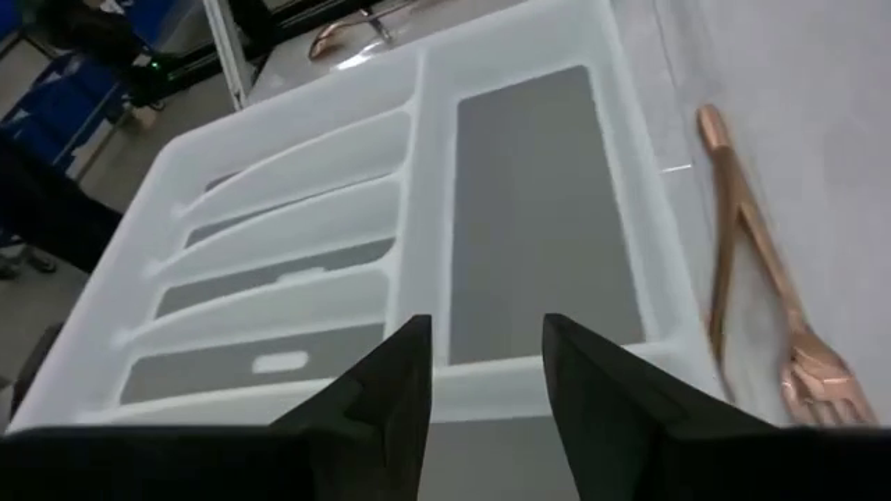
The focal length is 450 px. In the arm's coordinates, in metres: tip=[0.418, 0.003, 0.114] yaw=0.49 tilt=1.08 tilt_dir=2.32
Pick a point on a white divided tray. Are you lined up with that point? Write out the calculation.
White divided tray: pixel (435, 187)
Spot straight below the gripper: (585, 443)
Error right in the image ~ -0.060 m
Error up in the image ~ 0.152 m
Image right, in the arm's axes = (cos(yaw), sin(yaw)) = (cos(0.49), sin(0.49)) = (0.882, 0.471)
Image up, in the arm's axes = (-sin(yaw), cos(yaw)) = (-0.471, 0.882)
Move = error right * image right + error up * image up = -0.060 * (0.882, 0.471) + 0.152 * (-0.471, 0.882) = (-0.125, 0.106) m
New position = tip + move = (0.418, 0.003) + (-0.125, 0.106) = (0.293, 0.109) m
Length of the move = sqrt((-0.125)**2 + 0.106**2) = 0.164 m
Lined up (within 0.02 m)? 0.164 >= 0.02, so no
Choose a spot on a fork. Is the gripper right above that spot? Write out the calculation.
Fork: pixel (824, 397)
Spot straight below the gripper: (585, 443)
Error right in the image ~ 0.087 m
Error up in the image ~ 0.007 m
Image right, in the arm's axes = (cos(yaw), sin(yaw)) = (cos(0.49), sin(0.49)) = (0.882, 0.471)
Image up, in the arm's axes = (-sin(yaw), cos(yaw)) = (-0.471, 0.882)
Move = error right * image right + error up * image up = 0.087 * (0.882, 0.471) + 0.007 * (-0.471, 0.882) = (0.073, 0.047) m
New position = tip + move = (0.418, 0.003) + (0.073, 0.047) = (0.491, 0.050) m
Length of the move = sqrt(0.073**2 + 0.047**2) = 0.087 m
Lined up (within 0.02 m)? 0.087 >= 0.02, so no
